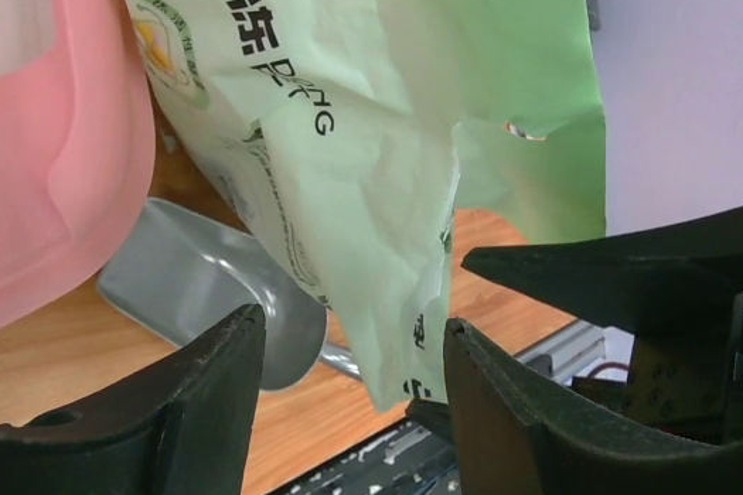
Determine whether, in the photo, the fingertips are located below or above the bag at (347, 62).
Below.
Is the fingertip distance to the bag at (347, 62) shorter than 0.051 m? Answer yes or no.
No.
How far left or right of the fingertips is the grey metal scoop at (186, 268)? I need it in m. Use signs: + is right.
-0.09
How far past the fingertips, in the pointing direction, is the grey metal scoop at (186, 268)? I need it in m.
0.11
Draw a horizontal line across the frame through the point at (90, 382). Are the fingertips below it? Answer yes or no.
No.
